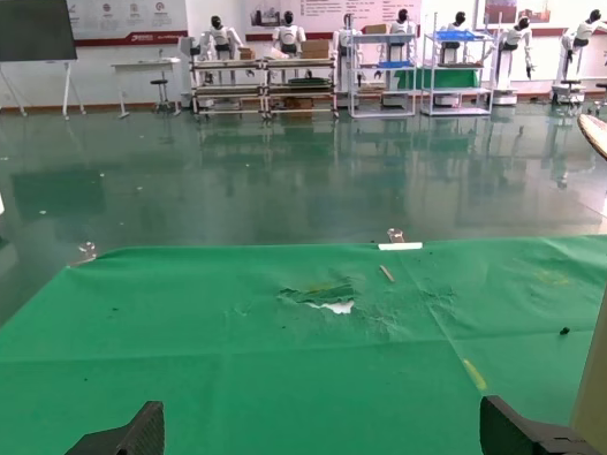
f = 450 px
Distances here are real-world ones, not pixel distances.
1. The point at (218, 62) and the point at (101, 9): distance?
I'd say 1.55 m.
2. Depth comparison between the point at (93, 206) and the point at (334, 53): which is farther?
The point at (334, 53), I'd say.
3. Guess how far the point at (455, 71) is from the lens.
5.04 m from the camera.
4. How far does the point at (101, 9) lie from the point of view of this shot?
Approximately 5.09 m.
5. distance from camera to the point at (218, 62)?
Close to 4.89 m.
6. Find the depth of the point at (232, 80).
5.12 m, roughly.
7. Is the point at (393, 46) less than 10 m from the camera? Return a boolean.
true
